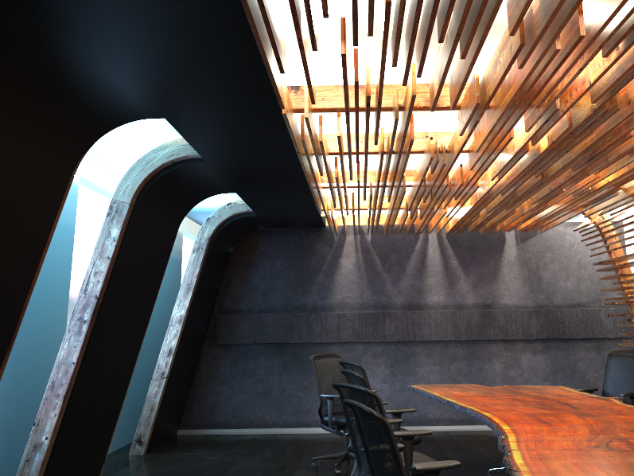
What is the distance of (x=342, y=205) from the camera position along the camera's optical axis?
8.52 metres

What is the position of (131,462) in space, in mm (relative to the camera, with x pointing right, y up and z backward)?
(-2196, -2637, -8925)

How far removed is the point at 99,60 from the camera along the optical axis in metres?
3.95

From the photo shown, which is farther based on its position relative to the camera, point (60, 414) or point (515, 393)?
point (515, 393)

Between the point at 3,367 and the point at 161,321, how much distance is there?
6.87 m

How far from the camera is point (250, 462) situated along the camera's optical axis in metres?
8.75

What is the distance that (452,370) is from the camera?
1093cm

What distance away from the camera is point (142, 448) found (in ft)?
31.0

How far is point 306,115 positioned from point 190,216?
8998 mm

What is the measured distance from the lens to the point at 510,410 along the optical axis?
248 inches

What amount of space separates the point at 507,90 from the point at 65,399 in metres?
4.50

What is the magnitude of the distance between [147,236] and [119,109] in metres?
2.47

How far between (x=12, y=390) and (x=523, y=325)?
284 inches

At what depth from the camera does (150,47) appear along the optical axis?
148 inches

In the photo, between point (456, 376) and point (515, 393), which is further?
point (456, 376)

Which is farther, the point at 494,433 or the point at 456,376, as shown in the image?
the point at 456,376

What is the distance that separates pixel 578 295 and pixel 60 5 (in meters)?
9.55

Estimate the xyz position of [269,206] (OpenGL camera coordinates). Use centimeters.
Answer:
(-61, 41, -903)

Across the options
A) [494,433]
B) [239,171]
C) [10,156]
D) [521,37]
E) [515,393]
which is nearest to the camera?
[521,37]

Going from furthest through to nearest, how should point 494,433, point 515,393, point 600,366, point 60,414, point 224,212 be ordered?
point 600,366
point 224,212
point 515,393
point 60,414
point 494,433

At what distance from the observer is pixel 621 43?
135 inches

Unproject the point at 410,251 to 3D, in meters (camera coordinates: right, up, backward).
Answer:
(1.49, -0.22, -11.17)

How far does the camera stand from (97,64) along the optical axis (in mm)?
3997
